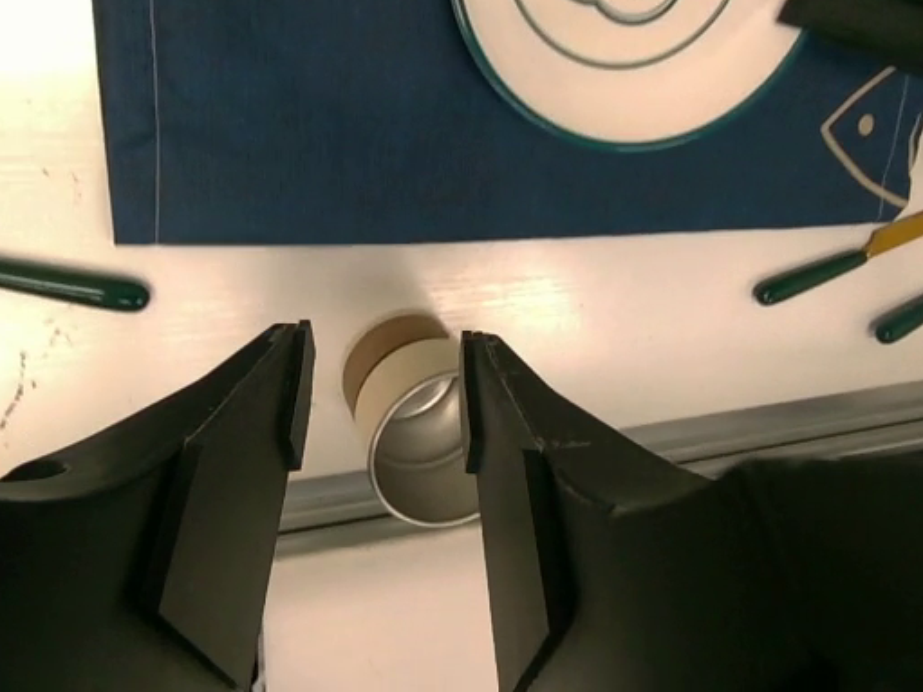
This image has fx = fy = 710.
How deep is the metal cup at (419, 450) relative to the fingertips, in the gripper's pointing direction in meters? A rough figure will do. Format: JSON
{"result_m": 0.07}
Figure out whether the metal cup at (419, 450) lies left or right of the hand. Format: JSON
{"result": "right"}
